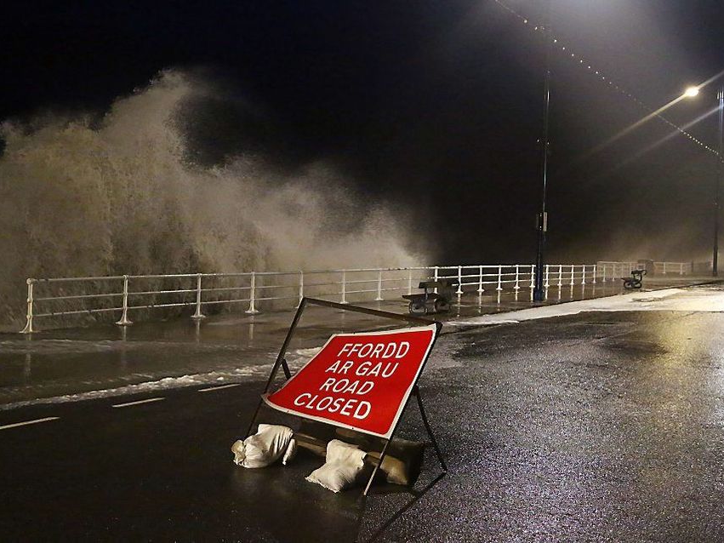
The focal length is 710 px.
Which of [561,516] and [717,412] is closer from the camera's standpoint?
[561,516]

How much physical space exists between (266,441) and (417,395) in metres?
1.23

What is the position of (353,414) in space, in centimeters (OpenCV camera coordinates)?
(-6, 104, 522)

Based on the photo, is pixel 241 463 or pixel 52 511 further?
pixel 241 463

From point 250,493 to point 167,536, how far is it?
2.82ft

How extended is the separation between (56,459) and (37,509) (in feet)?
3.75

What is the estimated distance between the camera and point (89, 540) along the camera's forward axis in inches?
158

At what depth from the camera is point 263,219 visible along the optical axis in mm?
38303

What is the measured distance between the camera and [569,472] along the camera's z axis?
18.0ft

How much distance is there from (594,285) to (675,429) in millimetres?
28631

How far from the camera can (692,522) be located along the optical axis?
4.49 m

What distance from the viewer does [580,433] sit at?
673 cm

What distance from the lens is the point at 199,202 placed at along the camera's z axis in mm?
35886

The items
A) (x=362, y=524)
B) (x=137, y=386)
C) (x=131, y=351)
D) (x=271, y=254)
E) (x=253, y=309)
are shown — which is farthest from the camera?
(x=271, y=254)

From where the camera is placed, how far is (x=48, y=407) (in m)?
7.43

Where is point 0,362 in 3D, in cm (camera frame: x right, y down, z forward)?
(-501, 126, 970)

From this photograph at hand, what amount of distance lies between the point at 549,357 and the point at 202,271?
84.7 feet

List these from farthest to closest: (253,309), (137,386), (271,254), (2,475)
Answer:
(271,254)
(253,309)
(137,386)
(2,475)

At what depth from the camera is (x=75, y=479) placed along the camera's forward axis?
5.09 metres

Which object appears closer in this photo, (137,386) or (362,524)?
(362,524)

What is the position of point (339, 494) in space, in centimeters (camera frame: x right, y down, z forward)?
(-15, 154, 491)

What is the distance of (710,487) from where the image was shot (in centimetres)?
521

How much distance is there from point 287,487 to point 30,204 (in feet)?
85.3
